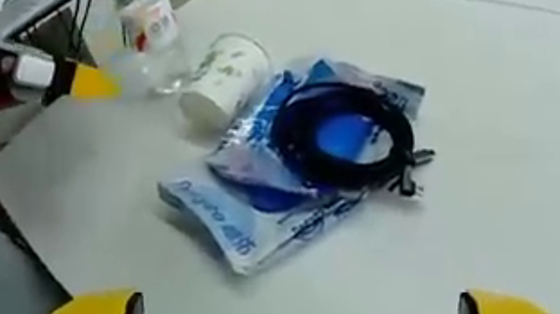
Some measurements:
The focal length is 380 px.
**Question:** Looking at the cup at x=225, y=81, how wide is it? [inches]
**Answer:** I'd say 2.2 in.

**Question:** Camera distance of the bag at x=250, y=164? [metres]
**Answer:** About 0.271 m.

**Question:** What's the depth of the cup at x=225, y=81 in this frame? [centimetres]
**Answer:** 33.9 cm from the camera.

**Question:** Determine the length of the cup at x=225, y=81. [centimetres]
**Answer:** My estimate is 9.9 cm.

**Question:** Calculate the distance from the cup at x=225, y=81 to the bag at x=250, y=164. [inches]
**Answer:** It's about 4.0 in.

